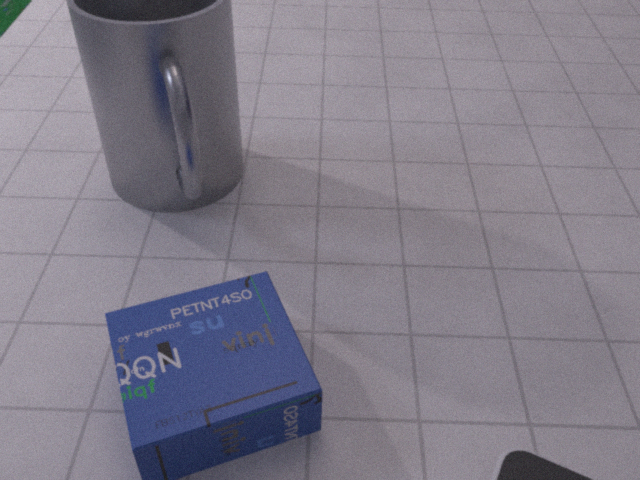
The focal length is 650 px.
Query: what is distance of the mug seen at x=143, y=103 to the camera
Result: Depth: 32.2 cm.
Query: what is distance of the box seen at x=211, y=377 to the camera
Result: Depth: 25.3 cm.
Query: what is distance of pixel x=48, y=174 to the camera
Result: Depth: 39.3 cm.
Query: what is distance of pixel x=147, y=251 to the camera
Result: Depth: 34.6 cm.
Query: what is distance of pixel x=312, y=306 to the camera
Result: Depth: 32.0 cm.
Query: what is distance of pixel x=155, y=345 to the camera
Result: Depth: 26.4 cm.
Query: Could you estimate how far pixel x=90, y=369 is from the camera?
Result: That's 29.0 cm.
